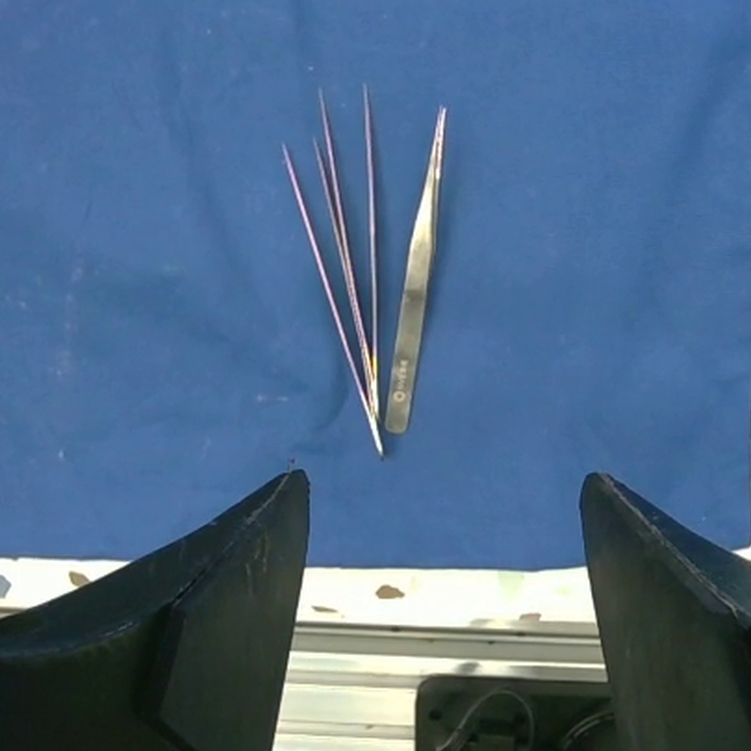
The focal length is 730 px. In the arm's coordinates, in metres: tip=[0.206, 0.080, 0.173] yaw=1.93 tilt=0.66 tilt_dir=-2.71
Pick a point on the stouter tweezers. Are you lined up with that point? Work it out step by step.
Stouter tweezers: at (405, 364)
Where the gripper would land, going straight down: (468, 361)
Offset right in the picture ≈ -0.026 m
Offset up in the picture ≈ -0.001 m
Picture right, in the arm's axes = (cos(yaw), sin(yaw)) = (cos(1.93), sin(1.93)) = (-0.352, 0.936)
Picture up, in the arm's axes = (-sin(yaw), cos(yaw)) = (-0.936, -0.352)
Move = offset right * picture right + offset up * picture up = -0.026 * (-0.352, 0.936) + (-0.001) * (-0.936, -0.352) = (0.010, -0.024) m
Goal = tip + move = (0.206, 0.080) + (0.010, -0.024) = (0.216, 0.056) m
Distance to move = sqrt(0.010^2 + (-0.024)^2) = 0.026 m
Lined up (within 0.02 m)? 0.026 >= 0.02, so no
